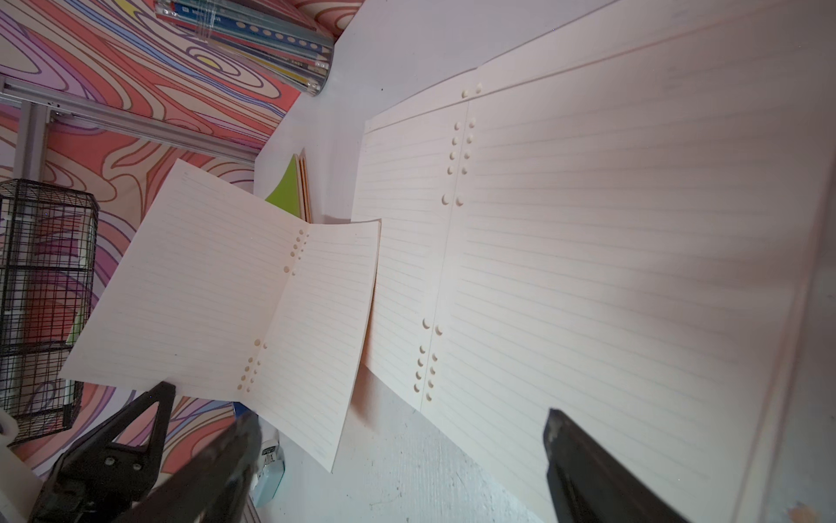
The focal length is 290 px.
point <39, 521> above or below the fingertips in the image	below
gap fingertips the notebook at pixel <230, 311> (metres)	0.31
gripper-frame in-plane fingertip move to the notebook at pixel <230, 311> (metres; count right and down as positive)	[-0.20, 0.11]
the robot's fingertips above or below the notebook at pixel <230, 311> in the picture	below
